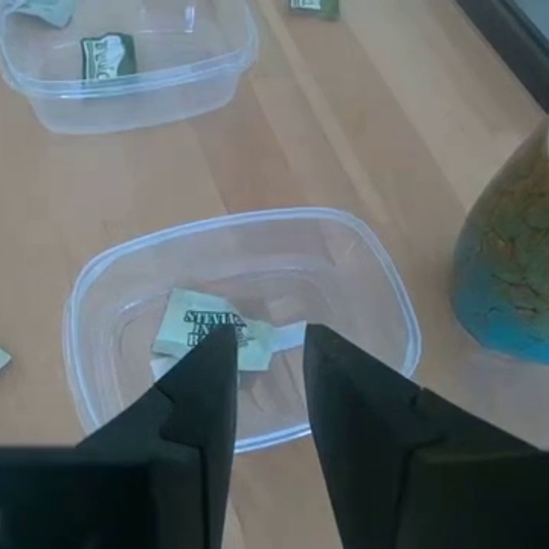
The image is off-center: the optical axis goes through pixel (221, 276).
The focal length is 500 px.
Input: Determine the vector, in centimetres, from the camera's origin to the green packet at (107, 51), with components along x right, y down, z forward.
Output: (-7.6, -14.7, 32.7)
